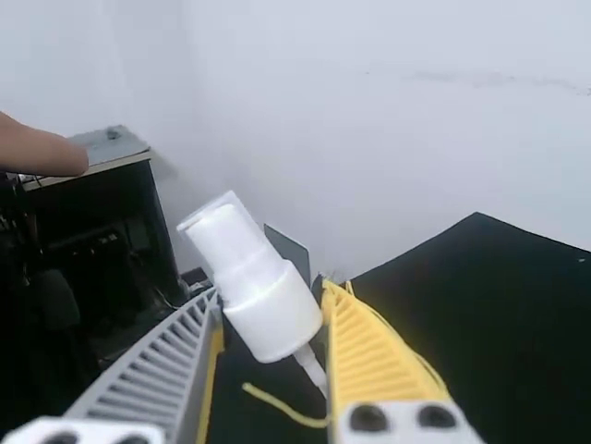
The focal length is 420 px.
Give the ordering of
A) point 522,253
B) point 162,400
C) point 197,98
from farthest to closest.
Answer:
point 197,98, point 522,253, point 162,400

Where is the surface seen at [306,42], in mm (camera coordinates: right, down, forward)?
(43, -353, 850)

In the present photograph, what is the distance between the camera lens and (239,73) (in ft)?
3.655

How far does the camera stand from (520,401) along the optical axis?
16.22 inches

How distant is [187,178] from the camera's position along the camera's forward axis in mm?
1551

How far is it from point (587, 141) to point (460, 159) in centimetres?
18.2

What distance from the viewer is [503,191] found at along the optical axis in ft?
2.081

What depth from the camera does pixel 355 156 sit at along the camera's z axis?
871 mm

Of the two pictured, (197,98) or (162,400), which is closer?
(162,400)

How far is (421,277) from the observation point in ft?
1.987

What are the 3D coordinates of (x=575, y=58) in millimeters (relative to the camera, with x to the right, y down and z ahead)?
(337, -184, 486)

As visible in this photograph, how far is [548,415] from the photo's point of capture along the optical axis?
1.296 ft

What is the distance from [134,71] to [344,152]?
0.865 meters

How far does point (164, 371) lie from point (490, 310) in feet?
1.731

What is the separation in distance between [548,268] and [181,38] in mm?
1176

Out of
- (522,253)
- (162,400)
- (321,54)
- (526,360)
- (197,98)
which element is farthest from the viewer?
(197,98)

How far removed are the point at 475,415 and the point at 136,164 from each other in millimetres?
1315

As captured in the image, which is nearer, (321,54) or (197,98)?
(321,54)

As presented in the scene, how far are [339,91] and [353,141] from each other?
0.102m

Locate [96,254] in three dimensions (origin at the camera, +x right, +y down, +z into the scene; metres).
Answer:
(-0.686, 0.136, 1.535)

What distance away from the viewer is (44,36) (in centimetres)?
127.9

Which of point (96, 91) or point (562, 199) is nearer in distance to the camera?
point (562, 199)

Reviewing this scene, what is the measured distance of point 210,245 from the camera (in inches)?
4.71
